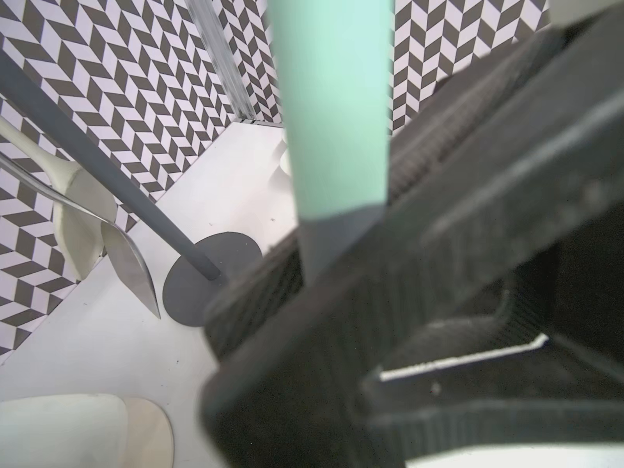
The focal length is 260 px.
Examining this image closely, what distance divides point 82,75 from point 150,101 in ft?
0.297

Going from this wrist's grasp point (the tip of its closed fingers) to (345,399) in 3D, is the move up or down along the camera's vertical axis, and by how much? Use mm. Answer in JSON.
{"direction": "up", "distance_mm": 33}

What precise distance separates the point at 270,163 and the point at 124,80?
0.237 metres

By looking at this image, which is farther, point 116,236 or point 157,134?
point 157,134

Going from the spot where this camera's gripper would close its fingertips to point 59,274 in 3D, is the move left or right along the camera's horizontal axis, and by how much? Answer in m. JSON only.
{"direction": "left", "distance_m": 0.371}

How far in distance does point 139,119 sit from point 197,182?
0.119 m

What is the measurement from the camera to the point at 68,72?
391 millimetres

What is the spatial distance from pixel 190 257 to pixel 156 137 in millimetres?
290

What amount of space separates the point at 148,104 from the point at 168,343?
1.224 feet

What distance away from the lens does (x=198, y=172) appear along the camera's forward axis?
1.736 feet

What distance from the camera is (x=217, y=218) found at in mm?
442

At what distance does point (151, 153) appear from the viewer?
1.645ft

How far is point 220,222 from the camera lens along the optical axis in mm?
435

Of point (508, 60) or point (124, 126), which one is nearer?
point (508, 60)

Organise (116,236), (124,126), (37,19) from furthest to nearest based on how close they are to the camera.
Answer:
(124,126) > (37,19) > (116,236)

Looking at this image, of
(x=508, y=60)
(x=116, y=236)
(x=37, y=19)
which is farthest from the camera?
(x=37, y=19)

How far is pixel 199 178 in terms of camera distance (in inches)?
20.36

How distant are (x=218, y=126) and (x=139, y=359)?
0.449 metres

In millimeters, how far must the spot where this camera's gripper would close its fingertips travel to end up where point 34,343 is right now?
474

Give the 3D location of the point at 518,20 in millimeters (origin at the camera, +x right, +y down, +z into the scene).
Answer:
(272, -264, 334)

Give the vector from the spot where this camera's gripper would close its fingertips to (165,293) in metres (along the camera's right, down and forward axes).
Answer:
(-0.206, 0.022, 0.282)

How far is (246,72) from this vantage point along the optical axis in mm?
558

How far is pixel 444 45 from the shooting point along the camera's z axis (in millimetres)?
393

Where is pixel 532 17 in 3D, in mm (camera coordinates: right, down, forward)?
(283, -261, 324)

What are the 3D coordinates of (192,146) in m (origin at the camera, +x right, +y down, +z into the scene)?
(-0.235, -0.162, 0.563)

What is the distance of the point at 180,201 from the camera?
48.8 centimetres

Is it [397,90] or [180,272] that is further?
[397,90]
